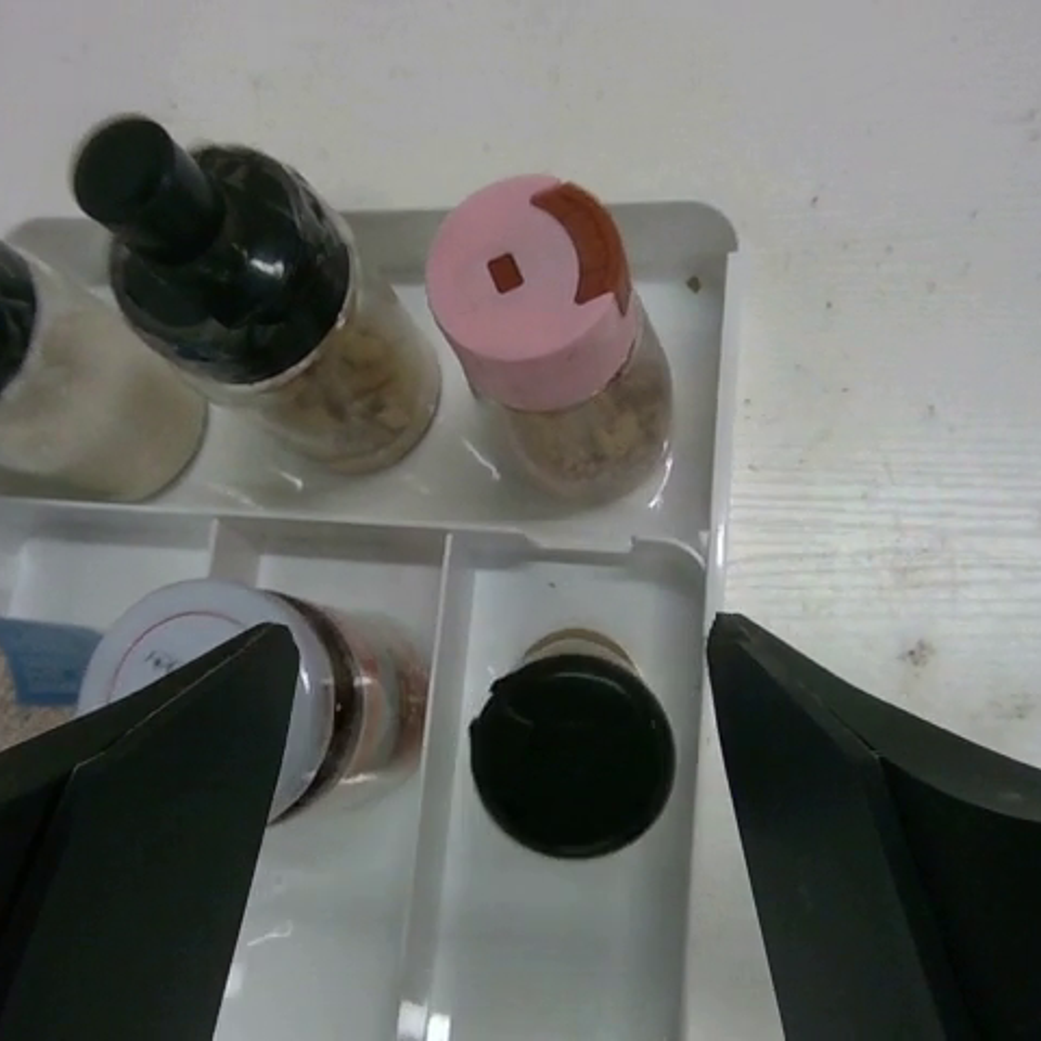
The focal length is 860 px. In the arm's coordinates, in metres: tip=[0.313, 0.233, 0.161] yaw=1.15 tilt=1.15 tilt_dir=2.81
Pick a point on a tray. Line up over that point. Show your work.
Tray: at (402, 920)
Spot straight below the gripper: (521, 650)
Error right in the picture: about -0.067 m
Error up in the picture: about -0.069 m
Picture right, in the arm's axes = (cos(yaw), sin(yaw)) = (cos(1.15), sin(1.15)) = (0.408, 0.913)
Picture up, in the arm's axes = (-sin(yaw), cos(yaw)) = (-0.913, 0.408)
Move = error right * picture right + error up * picture up = -0.067 * (0.408, 0.913) + (-0.069) * (-0.913, 0.408) = (0.036, -0.089) m
New position = tip + move = (0.313, 0.233) + (0.036, -0.089) = (0.349, 0.144) m
Distance to move = sqrt(0.036^2 + (-0.089)^2) = 0.096 m
Already lined up (within 0.02 m)? 0.096 >= 0.02, so no
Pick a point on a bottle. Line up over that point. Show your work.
Bottle: at (243, 280)
Spot straight below the gripper: (521, 650)
Error right in the picture: about -0.067 m
Error up in the picture: about 0.091 m
Picture right, in the arm's axes = (cos(yaw), sin(yaw)) = (cos(1.15), sin(1.15)) = (0.408, 0.913)
Picture up, in the arm's axes = (-sin(yaw), cos(yaw)) = (-0.913, 0.408)
Move = error right * picture right + error up * picture up = -0.067 * (0.408, 0.913) + 0.091 * (-0.913, 0.408) = (-0.110, -0.024) m
New position = tip + move = (0.313, 0.233) + (-0.110, -0.024) = (0.203, 0.209) m
Distance to move = sqrt((-0.110)^2 + (-0.024)^2) = 0.113 m
Already lined up (within 0.02 m)? 0.113 >= 0.02, so no
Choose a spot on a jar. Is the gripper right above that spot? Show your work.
Jar: at (532, 298)
Spot straight below the gripper: (521, 650)
Error right in the picture: about 0.002 m
Error up in the picture: about 0.080 m
Picture right, in the arm's axes = (cos(yaw), sin(yaw)) = (cos(1.15), sin(1.15)) = (0.408, 0.913)
Picture up, in the arm's axes = (-sin(yaw), cos(yaw)) = (-0.913, 0.408)
Move = error right * picture right + error up * picture up = 0.002 * (0.408, 0.913) + 0.080 * (-0.913, 0.408) = (-0.072, 0.034) m
New position = tip + move = (0.313, 0.233) + (-0.072, 0.034) = (0.241, 0.267) m
Distance to move = sqrt((-0.072)^2 + 0.034^2) = 0.080 m
Lined up (within 0.02 m)? 0.080 >= 0.02, so no
